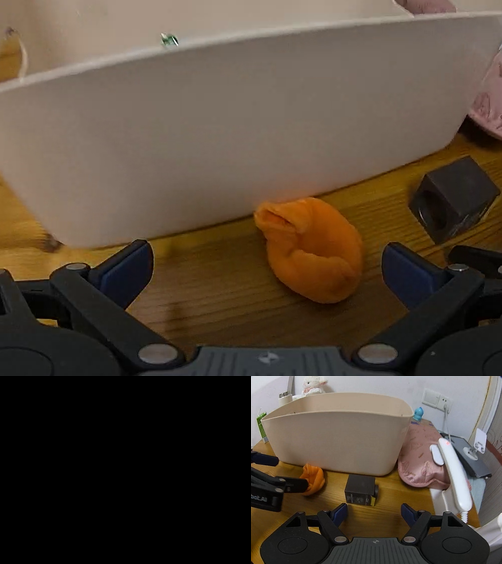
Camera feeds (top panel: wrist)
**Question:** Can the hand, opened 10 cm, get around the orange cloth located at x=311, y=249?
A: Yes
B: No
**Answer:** A

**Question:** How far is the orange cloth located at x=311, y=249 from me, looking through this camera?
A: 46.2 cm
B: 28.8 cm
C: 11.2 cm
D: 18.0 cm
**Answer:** D

